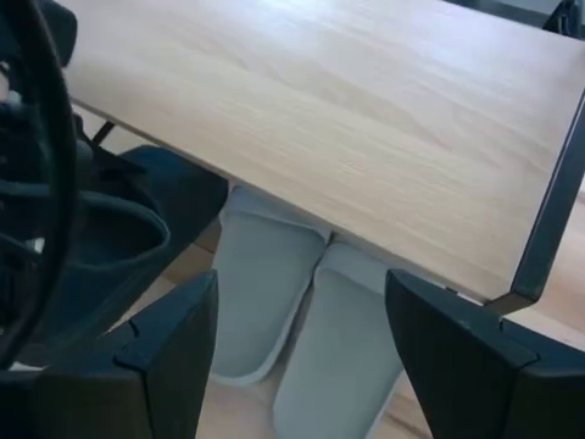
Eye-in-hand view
- Does aligning the hand with the pale grey slide at x=345, y=367 involve moving right?
= yes
- How far in the gripper's pointing direction does the pale grey slide at x=345, y=367 lie beyond the fingertips? In metres, please. Just the number.
= 0.149
- Would the jaws have to travel up or down in the wrist-cam image to be aimed directly at the pale grey slide at x=345, y=367?
= down
